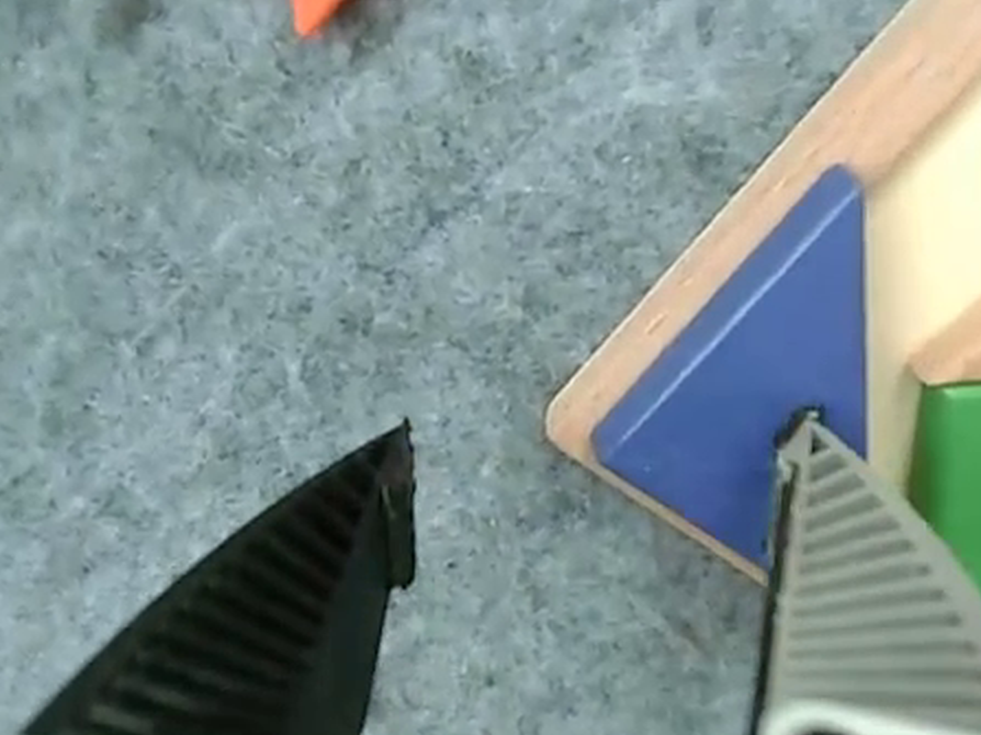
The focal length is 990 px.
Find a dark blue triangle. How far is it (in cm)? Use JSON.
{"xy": [758, 369], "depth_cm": 12.6}
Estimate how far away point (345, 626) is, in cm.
10.2
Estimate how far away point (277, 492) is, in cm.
15.2
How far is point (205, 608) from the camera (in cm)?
9.4
